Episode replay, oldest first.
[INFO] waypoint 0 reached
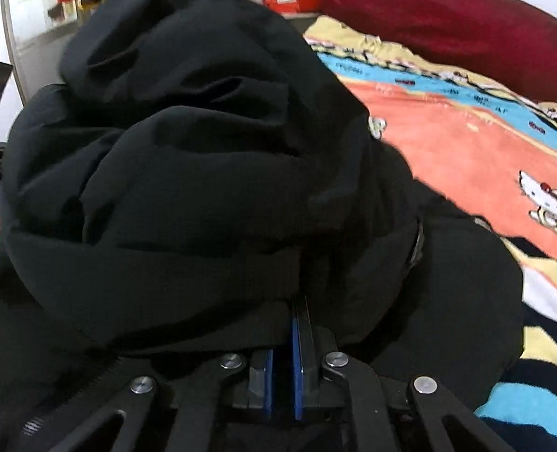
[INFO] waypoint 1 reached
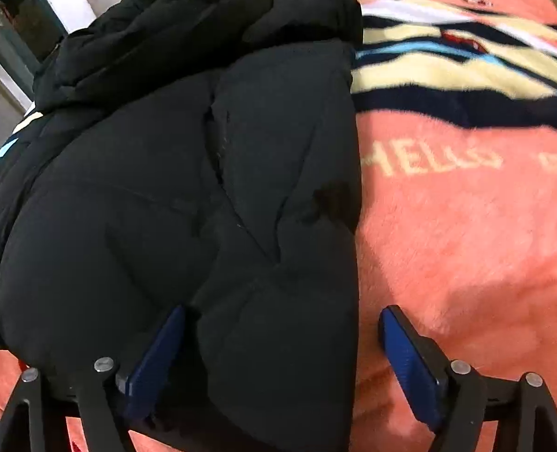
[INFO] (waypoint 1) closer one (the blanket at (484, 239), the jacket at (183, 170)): The blanket.
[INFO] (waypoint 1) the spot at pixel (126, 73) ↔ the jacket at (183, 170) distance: 15.8 centimeters.
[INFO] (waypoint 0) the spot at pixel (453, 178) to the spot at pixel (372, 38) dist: 114.5 centimeters.
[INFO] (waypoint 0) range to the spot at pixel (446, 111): 62.0 centimeters.
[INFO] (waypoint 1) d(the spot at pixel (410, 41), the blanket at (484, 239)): 25.2 centimeters.
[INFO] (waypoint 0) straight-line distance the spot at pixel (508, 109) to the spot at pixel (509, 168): 51.7 centimeters.
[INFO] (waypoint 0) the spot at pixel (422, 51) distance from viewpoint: 106.6 centimeters.
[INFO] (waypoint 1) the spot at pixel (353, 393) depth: 8.3 centimeters.
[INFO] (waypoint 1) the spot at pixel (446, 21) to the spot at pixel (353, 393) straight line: 42.7 centimeters.
